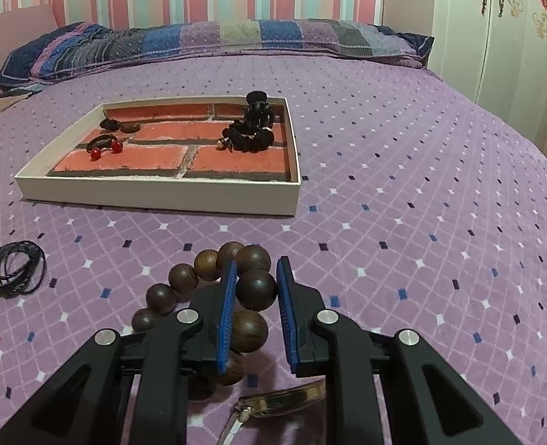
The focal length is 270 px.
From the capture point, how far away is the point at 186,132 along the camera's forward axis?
35.5 centimetres

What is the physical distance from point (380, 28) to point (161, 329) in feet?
5.602

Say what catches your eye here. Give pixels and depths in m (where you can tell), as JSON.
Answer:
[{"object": "metal watch", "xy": [275, 401], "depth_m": 0.095}, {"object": "wardrobe", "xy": [515, 9]}, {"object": "white tray", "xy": [157, 194], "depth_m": 0.221}, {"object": "brown wooden bead bracelet", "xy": [206, 270]}]

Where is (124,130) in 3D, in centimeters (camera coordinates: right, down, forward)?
(-23.1, -14.0, 35.4)

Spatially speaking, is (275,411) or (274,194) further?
(274,194)

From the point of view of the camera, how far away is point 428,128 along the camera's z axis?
42.0cm

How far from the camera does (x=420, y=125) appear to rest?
1.387ft

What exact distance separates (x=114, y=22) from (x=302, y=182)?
1.854 m

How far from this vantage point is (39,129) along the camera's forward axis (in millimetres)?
401

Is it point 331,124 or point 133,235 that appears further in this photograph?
point 331,124

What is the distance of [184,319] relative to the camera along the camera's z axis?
0.073 metres

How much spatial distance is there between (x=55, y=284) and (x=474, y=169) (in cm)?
52.0

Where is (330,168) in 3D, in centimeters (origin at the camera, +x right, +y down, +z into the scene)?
(6.5, -6.0, 30.0)

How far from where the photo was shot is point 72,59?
2.619ft

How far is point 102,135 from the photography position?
1.158 feet

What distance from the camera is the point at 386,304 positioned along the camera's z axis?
0.562 feet

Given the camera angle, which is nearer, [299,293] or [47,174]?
[299,293]

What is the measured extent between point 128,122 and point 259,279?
41.5 centimetres
